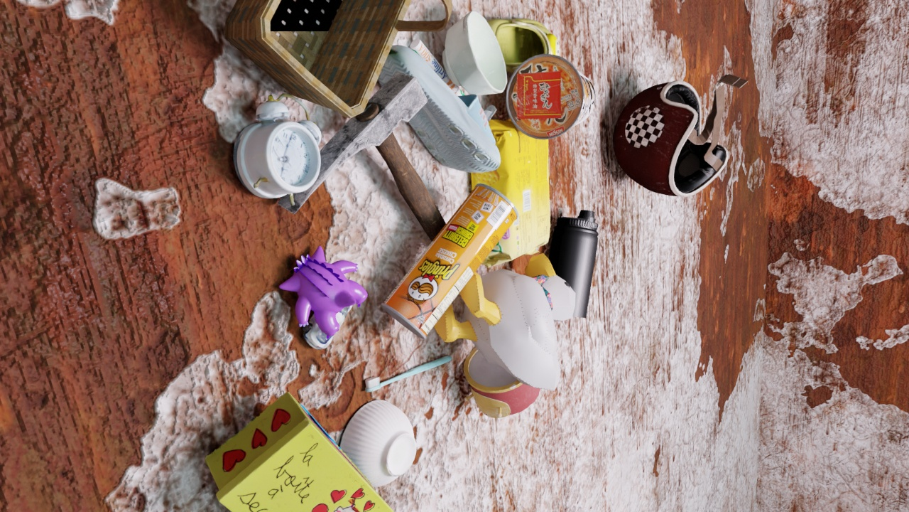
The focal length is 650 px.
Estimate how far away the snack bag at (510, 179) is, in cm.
105.9
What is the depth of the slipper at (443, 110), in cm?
88.0
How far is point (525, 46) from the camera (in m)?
0.992
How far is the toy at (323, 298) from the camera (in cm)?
76.7
